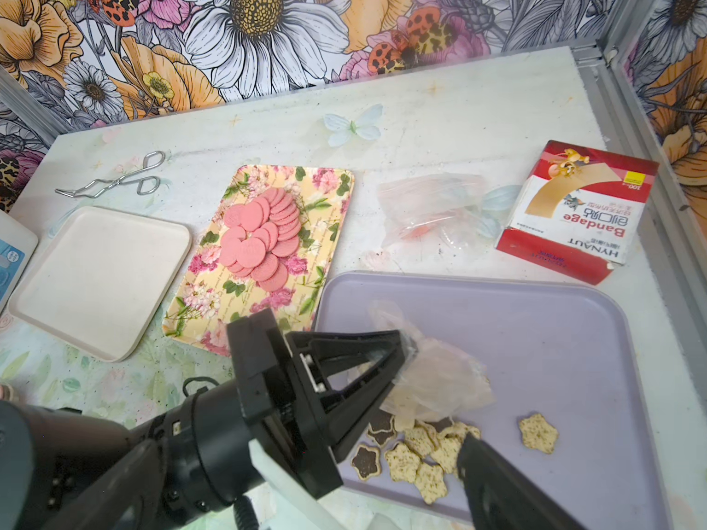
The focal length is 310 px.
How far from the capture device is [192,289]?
0.422m

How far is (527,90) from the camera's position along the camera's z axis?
1.712 ft

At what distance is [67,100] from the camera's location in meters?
0.662

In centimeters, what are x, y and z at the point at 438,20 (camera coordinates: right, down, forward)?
(14.0, -39.0, 57.0)

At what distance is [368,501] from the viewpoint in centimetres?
29.3

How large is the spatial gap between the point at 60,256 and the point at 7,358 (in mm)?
171

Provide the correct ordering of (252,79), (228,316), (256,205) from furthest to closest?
1. (252,79)
2. (256,205)
3. (228,316)

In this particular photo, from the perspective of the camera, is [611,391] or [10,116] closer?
[611,391]

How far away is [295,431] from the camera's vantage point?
0.159 meters

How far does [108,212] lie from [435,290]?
582 mm

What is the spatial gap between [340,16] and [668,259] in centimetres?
56.8

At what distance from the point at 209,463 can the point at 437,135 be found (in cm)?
49.6

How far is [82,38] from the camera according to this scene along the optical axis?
0.567 metres

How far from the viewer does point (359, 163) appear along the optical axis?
50.0cm

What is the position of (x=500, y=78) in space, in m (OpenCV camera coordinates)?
(0.230, -0.278, 0.543)

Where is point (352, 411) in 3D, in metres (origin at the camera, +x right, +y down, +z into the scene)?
(-0.002, 0.077, 0.171)

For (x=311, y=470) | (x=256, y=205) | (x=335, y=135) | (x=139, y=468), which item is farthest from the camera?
(x=335, y=135)

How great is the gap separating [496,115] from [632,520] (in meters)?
0.464

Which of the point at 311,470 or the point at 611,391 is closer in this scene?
the point at 311,470

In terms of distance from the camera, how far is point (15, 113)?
0.650 m

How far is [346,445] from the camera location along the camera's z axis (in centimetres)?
16.8

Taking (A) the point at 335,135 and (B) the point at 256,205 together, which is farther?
(A) the point at 335,135

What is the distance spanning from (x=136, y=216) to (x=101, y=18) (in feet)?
1.203
